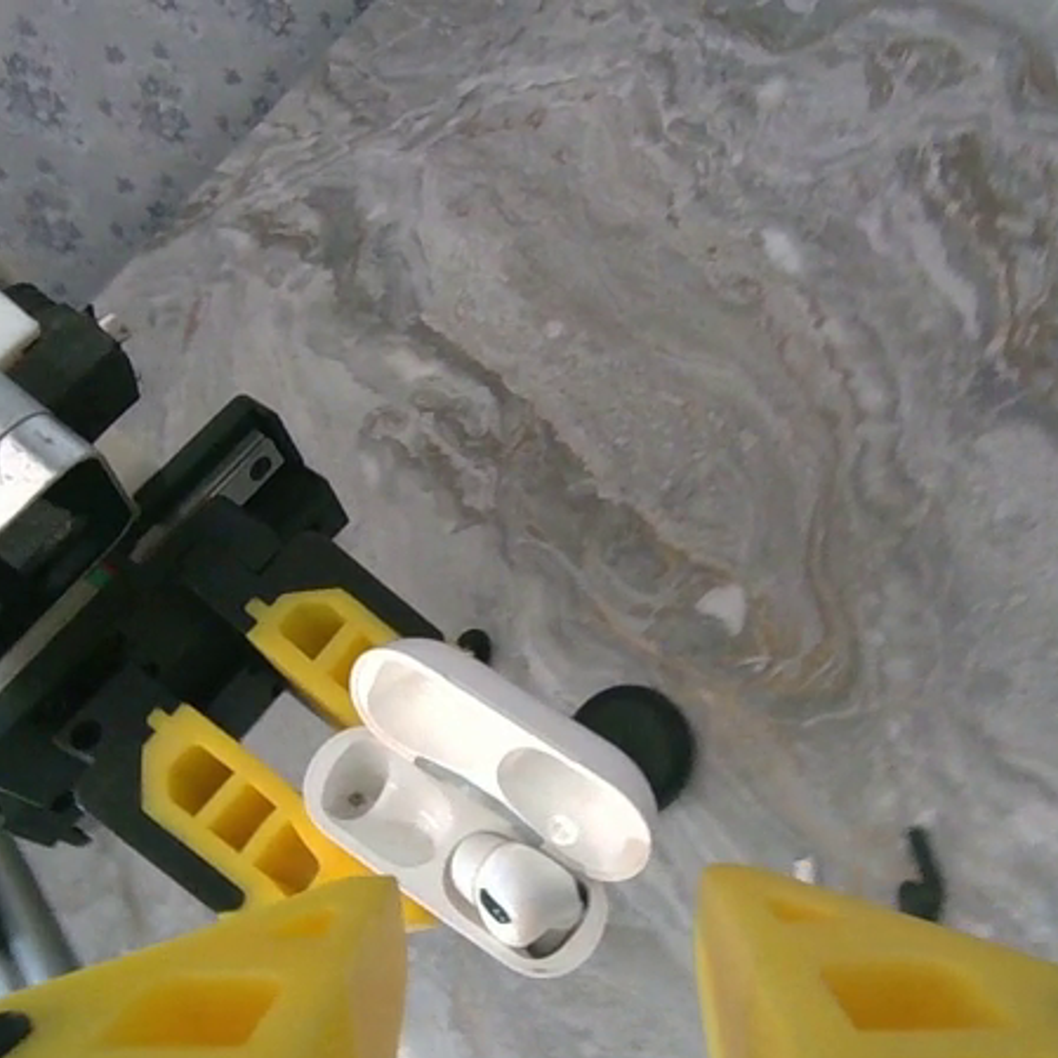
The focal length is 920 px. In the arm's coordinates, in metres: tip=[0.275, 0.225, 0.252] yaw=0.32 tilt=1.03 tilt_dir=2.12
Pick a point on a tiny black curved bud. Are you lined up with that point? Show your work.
Tiny black curved bud: pixel (929, 873)
Going straight down, the gripper lands at: (823, 1041)
Offset right in the image ≈ 0.039 m
Offset up in the image ≈ 0.046 m
Image right, in the arm's axes = (cos(yaw), sin(yaw)) = (cos(0.32), sin(0.32)) = (0.949, 0.315)
Image up, in the arm's axes = (-sin(yaw), cos(yaw)) = (-0.315, 0.949)
Move = offset right × image right + offset up × image up = 0.039 × (0.949, 0.315) + 0.046 × (-0.315, 0.949) = (0.023, 0.056) m
Goal = tip + move = (0.275, 0.225) + (0.023, 0.056) = (0.298, 0.281) m
Length of the move = √(0.023² + 0.056²) = 0.061 m
Lined up (within 0.02 m)? 0.061 ≥ 0.02, so no
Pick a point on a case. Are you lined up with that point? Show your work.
Case: pixel (401, 802)
Going straight down, the gripper lands at: (823, 1041)
Offset right in the image ≈ -0.051 m
Offset up in the image ≈ 0.032 m
Image right, in the arm's axes = (cos(yaw), sin(yaw)) = (cos(0.32), sin(0.32)) = (0.949, 0.315)
Image up, in the arm's axes = (-sin(yaw), cos(yaw)) = (-0.315, 0.949)
Move = offset right × image right + offset up × image up = -0.051 × (0.949, 0.315) + 0.032 × (-0.315, 0.949) = (-0.058, 0.014) m
Goal = tip + move = (0.275, 0.225) + (-0.058, 0.014) = (0.217, 0.239) m
Length of the move = √((-0.058)² + 0.014²) = 0.060 m
Lined up (within 0.02 m)? 0.060 ≥ 0.02, so no
